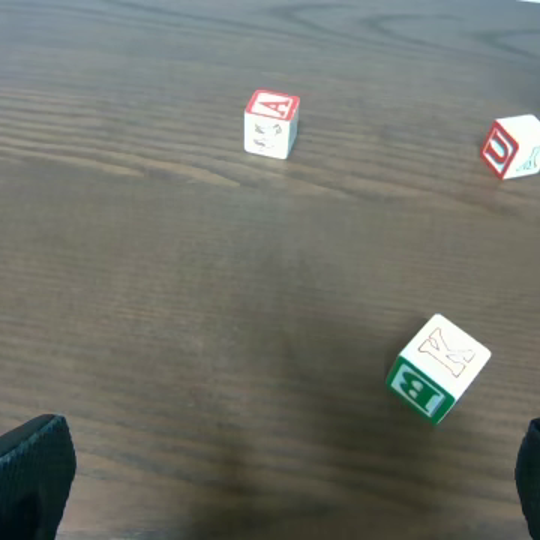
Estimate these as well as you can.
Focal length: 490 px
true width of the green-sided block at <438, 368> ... 30 millimetres
